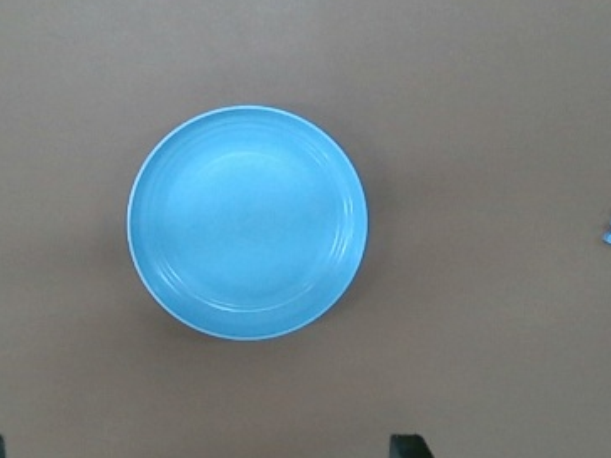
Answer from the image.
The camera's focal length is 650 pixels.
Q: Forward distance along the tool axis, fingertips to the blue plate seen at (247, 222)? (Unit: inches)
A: about 15.5 inches
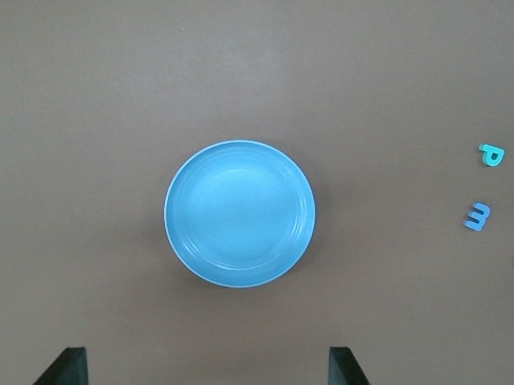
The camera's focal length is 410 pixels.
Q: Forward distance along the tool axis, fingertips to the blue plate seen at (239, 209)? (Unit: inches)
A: about 15.5 inches
